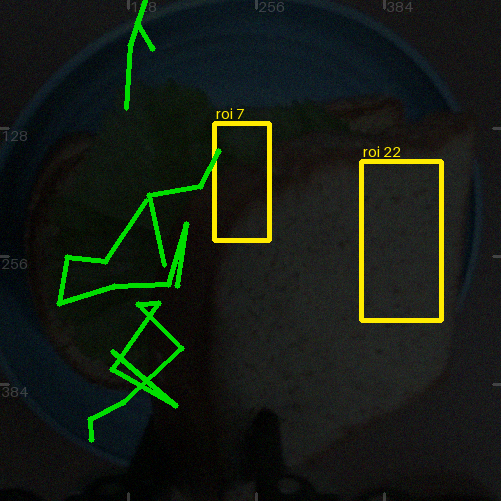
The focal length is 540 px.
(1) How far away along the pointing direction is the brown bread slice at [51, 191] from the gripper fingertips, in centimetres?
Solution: 1.9 centimetres.
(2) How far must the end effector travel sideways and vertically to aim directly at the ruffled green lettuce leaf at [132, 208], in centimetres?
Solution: 2.4 centimetres to the left, 7.2 centimetres up.
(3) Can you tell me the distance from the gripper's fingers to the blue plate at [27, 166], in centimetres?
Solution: 11.0 centimetres.
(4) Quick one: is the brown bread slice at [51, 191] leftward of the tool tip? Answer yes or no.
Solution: Yes.
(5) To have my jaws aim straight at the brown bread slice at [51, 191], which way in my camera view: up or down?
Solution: Up.
